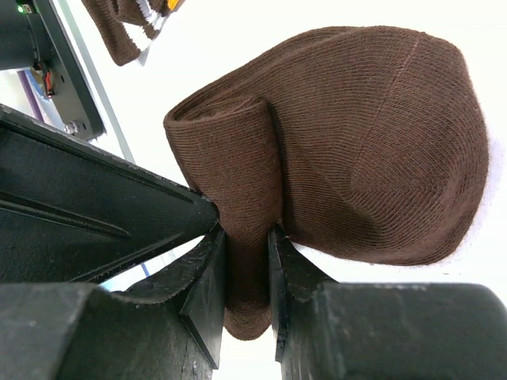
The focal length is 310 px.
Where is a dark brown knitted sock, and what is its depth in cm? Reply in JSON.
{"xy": [372, 118], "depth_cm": 9.3}
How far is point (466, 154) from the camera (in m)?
0.082
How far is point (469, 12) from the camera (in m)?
0.076
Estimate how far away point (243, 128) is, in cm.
11.2
